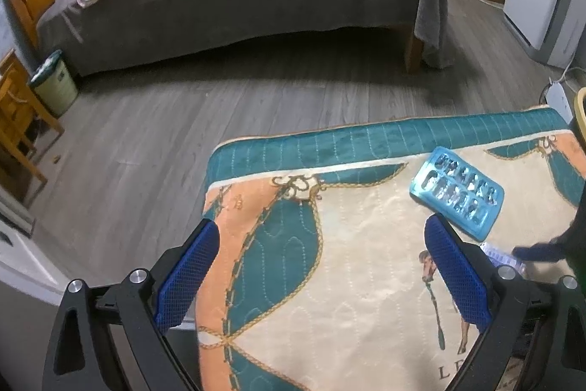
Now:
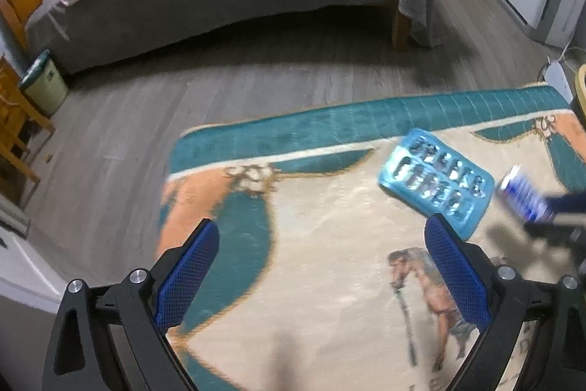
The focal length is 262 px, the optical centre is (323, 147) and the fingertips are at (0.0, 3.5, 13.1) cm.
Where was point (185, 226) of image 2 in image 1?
[233, 231]
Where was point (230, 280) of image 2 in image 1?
[278, 279]
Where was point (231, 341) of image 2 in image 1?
[279, 336]
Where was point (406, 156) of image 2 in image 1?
[432, 170]
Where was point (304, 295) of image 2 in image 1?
[347, 291]
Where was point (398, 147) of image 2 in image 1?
[426, 163]
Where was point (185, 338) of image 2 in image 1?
[232, 336]
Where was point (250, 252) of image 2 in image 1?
[297, 254]
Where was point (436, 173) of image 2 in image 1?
[457, 185]
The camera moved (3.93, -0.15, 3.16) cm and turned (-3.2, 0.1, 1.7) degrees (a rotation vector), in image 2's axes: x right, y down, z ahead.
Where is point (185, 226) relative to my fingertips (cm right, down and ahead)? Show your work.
Match in image 1: (233, 231)
Lens distortion: too large to triangulate
Depth by eye ≈ 20.7 cm
Right of the camera ≈ -12.6 cm
Down from the camera ≈ 7.3 cm
From the fingertips = (right, down, depth) − fingertips = (-12.6, 7.3, 20.7) − (0.0, 3.5, 13.1) = (-12.6, 3.8, 7.6) cm
Would the fingertips close on that exact spot? no
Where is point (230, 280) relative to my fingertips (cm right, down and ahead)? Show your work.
Match in image 1: (278, 279)
Lens distortion: too large to triangulate
Depth by eye ≈ 18.4 cm
Right of the camera ≈ -7.6 cm
Down from the camera ≈ 10.9 cm
From the fingertips = (right, down, depth) − fingertips = (-7.6, 10.9, 18.4) − (0.0, 3.5, 13.1) = (-7.6, 7.4, 5.3) cm
Would the fingertips close on that exact spot? no
